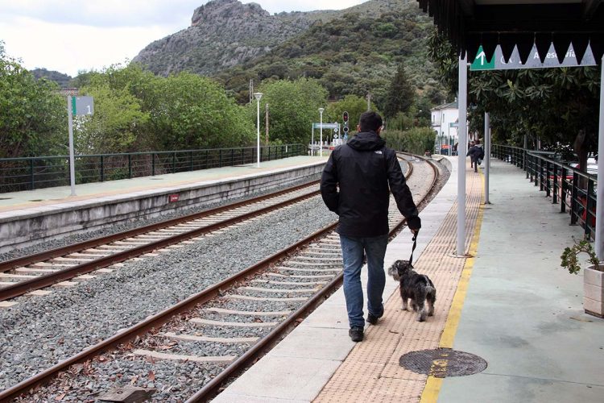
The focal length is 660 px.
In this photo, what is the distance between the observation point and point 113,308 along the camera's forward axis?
8.09m

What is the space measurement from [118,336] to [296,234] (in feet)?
24.9

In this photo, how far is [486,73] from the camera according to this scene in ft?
46.7

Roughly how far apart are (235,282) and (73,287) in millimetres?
2261

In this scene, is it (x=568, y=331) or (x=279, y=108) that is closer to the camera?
(x=568, y=331)

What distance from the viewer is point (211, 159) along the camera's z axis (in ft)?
106

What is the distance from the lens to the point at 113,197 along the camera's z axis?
16.8 meters

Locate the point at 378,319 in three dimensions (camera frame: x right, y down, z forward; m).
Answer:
(0.75, 1.16, 6.45)

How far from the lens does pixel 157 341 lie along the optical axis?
22.2 feet

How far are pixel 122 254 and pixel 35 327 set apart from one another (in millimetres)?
3890

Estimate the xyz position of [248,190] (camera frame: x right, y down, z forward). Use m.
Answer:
(-1.99, -0.40, 24.41)

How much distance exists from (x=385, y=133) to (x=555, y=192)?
60111 mm

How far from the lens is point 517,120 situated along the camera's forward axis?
20.4 m

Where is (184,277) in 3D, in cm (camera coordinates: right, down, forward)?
(-177, 114, 982)

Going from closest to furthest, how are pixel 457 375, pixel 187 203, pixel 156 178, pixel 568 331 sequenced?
pixel 457 375 → pixel 568 331 → pixel 187 203 → pixel 156 178

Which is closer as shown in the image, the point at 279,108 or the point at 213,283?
the point at 213,283

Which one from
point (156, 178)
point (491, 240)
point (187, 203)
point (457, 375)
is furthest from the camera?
point (156, 178)

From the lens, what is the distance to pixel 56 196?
17.7m

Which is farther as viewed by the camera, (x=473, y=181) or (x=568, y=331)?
(x=473, y=181)

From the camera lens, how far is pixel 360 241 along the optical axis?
580 centimetres

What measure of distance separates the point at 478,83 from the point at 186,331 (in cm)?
952

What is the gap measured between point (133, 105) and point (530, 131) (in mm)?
16983

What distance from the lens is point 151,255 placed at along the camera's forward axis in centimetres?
1145
